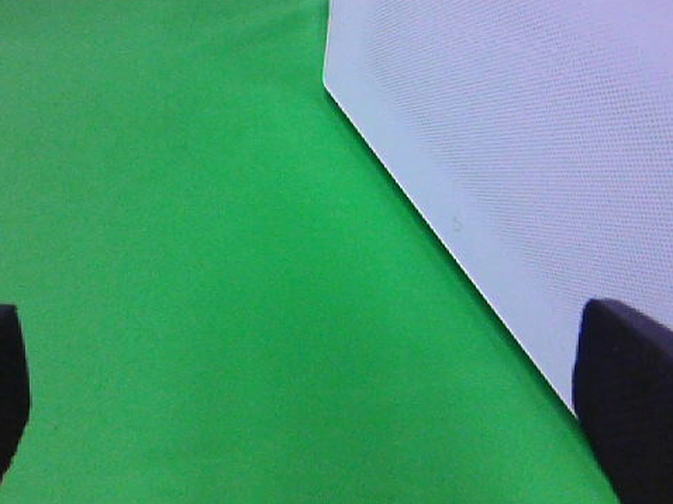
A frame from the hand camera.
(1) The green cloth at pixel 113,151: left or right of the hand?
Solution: Left, as far as I can tell.
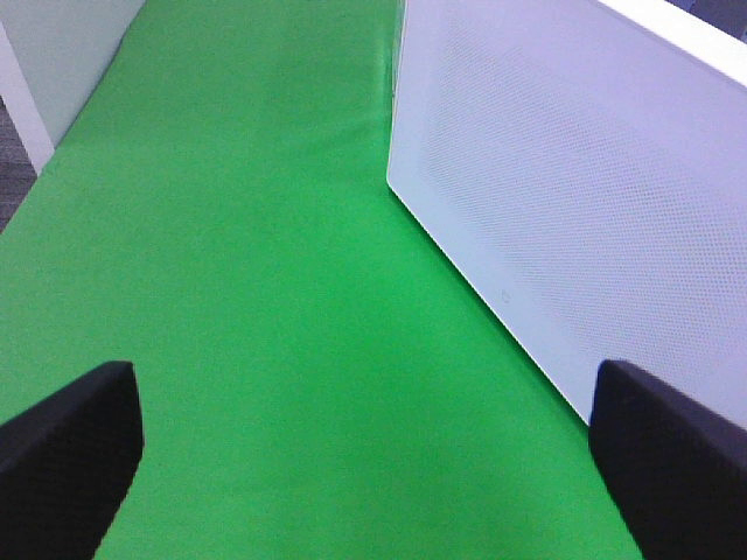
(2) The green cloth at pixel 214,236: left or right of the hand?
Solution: Left, as far as I can tell.
